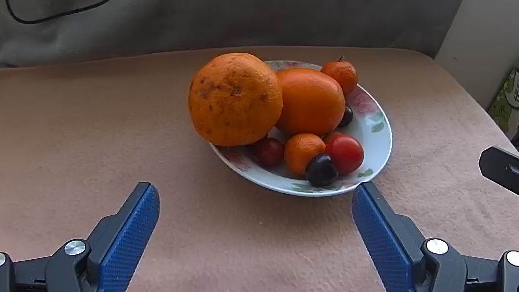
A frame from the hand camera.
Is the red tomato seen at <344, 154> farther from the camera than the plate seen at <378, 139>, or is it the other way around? plate
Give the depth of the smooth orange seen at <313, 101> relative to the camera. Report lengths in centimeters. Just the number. 25.1
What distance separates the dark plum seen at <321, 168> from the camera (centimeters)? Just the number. 21.5
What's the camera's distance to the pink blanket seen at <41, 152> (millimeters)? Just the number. 233
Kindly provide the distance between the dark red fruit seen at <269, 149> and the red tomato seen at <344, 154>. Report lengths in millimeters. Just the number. 63
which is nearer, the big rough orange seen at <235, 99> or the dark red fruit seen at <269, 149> big rough orange
